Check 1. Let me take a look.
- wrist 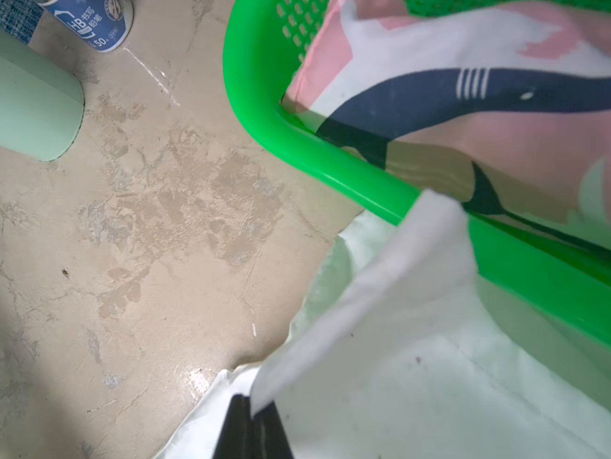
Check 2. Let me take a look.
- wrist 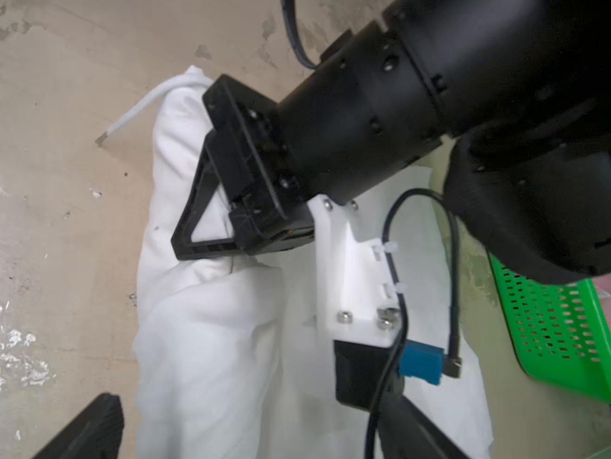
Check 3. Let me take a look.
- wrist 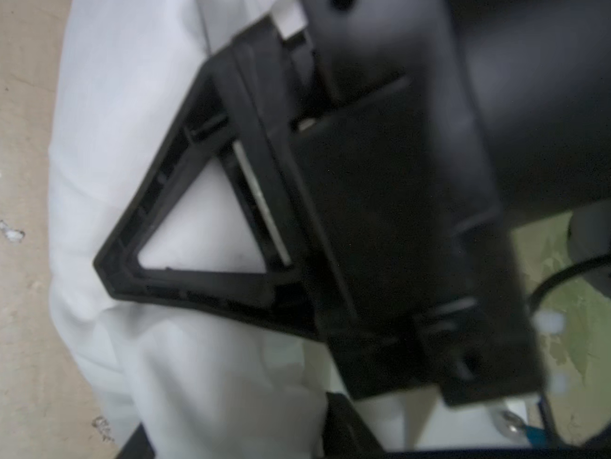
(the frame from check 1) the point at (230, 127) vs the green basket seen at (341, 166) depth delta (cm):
12.8
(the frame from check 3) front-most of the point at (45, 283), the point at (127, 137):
point at (127, 137)
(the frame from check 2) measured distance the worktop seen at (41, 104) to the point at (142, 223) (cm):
11.1
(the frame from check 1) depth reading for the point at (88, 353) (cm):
28.8
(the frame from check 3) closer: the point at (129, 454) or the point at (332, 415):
point at (129, 454)
